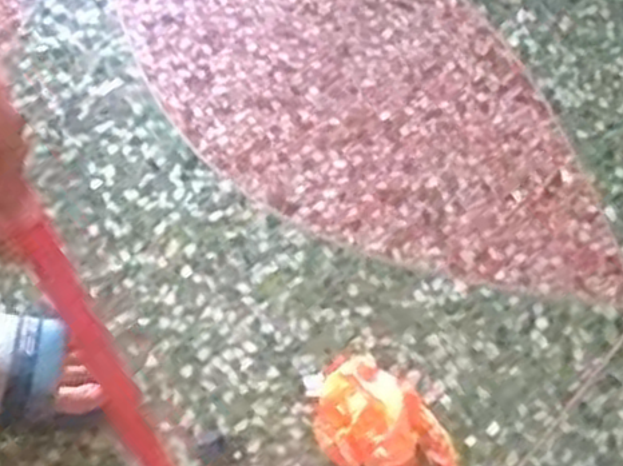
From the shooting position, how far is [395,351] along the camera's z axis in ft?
3.619

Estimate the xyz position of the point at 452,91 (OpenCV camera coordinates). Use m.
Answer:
(0.185, -0.186, 1.255)

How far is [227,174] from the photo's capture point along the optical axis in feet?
3.950

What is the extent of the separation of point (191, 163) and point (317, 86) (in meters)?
0.194

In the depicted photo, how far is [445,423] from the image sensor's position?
1077 millimetres

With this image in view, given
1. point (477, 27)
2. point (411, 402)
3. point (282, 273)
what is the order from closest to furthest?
1. point (411, 402)
2. point (282, 273)
3. point (477, 27)

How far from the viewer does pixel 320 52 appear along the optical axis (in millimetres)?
1279

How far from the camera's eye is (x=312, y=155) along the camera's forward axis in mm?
1209

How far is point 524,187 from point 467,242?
0.105 metres

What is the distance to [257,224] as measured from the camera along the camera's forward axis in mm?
1180

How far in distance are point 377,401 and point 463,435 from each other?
11.2cm

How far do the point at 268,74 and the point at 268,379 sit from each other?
0.406 m

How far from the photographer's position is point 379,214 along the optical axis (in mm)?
1180

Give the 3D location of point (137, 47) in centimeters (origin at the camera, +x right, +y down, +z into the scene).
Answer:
(-23.2, -24.7, 128.8)

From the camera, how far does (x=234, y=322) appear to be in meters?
1.128

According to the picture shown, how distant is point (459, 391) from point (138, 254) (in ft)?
1.341

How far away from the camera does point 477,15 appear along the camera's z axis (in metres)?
1.306

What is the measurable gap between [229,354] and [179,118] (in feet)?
1.052

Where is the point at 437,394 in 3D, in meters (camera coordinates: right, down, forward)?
(0.141, 0.180, 1.086)

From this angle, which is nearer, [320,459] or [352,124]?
[320,459]

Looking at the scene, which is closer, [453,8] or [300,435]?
[300,435]

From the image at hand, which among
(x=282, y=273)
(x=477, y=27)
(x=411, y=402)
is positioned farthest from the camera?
(x=477, y=27)
